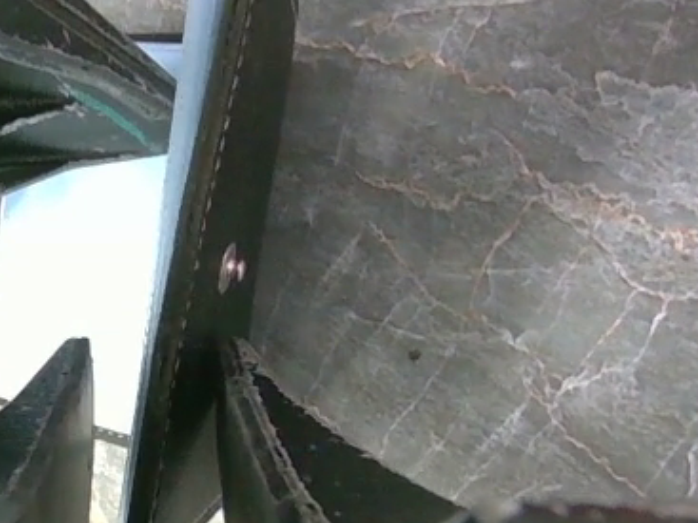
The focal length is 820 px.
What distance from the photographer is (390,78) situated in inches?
7.14

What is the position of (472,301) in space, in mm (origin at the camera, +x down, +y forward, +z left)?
(8, 174, -23)

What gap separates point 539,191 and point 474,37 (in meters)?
0.034

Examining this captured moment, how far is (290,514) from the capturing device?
0.244 feet

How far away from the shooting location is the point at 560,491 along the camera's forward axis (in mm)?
167

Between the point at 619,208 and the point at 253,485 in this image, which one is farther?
the point at 619,208

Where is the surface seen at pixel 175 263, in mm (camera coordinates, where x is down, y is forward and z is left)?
(0, 118, 25)

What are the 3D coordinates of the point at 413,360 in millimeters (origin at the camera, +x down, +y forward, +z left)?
(21, 178, -12)

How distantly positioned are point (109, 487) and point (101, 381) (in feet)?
0.091

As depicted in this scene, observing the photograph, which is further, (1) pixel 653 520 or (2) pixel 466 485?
(2) pixel 466 485

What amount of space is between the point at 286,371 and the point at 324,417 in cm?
1.3

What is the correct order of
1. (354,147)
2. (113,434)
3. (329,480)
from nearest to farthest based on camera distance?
(329,480), (354,147), (113,434)

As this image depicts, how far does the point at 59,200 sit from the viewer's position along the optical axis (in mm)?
215

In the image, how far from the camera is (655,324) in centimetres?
16.2

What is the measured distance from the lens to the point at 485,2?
17.5cm

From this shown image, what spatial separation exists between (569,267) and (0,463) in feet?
0.382

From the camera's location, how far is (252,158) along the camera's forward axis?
0.457 ft

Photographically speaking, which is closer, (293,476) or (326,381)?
(293,476)

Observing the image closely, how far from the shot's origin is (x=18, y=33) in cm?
12.5

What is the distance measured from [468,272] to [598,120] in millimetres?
37

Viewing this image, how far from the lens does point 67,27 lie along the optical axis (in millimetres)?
142

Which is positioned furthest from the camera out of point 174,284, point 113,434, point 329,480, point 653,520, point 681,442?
point 113,434
